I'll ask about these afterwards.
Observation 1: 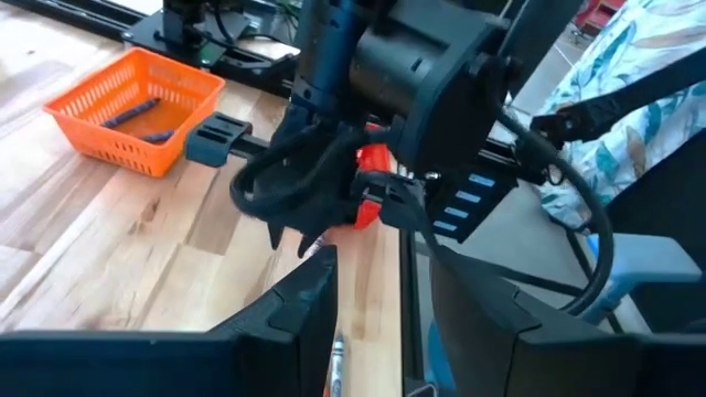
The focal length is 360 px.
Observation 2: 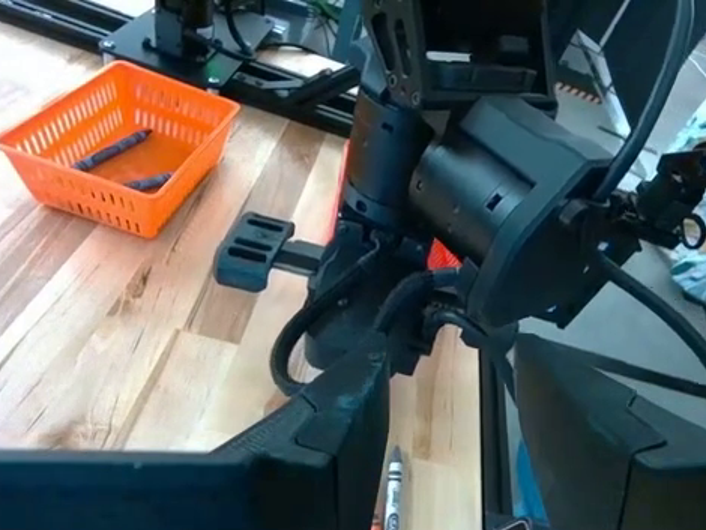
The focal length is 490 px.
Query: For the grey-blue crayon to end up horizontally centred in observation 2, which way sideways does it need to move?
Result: right
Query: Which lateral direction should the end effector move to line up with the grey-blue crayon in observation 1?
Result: left
